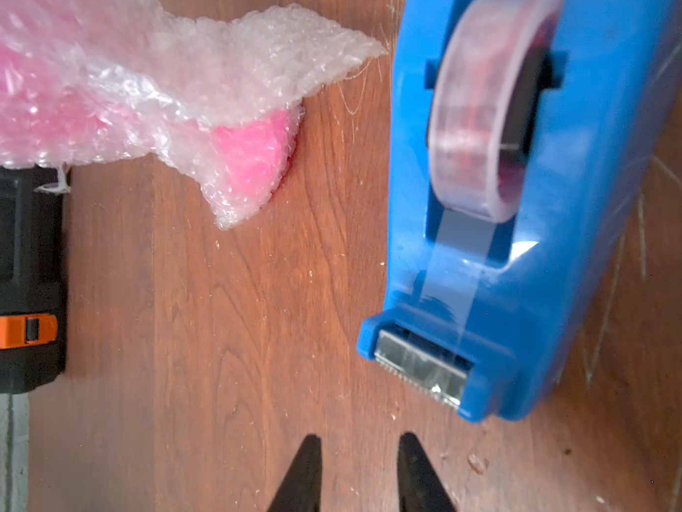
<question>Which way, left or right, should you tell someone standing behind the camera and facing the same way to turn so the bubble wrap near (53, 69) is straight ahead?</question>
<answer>Left</answer>
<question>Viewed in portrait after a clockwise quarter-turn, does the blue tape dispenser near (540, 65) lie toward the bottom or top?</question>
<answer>Bottom</answer>
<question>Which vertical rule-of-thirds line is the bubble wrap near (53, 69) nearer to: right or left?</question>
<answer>Left</answer>
